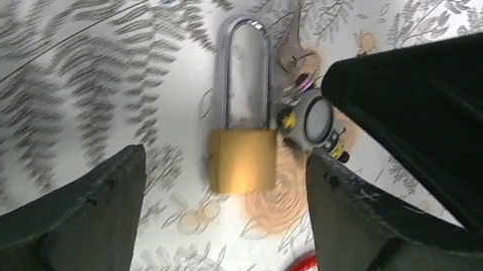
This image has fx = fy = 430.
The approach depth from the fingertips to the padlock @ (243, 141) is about 2.0 cm.
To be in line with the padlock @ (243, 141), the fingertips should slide 0.8 cm right.
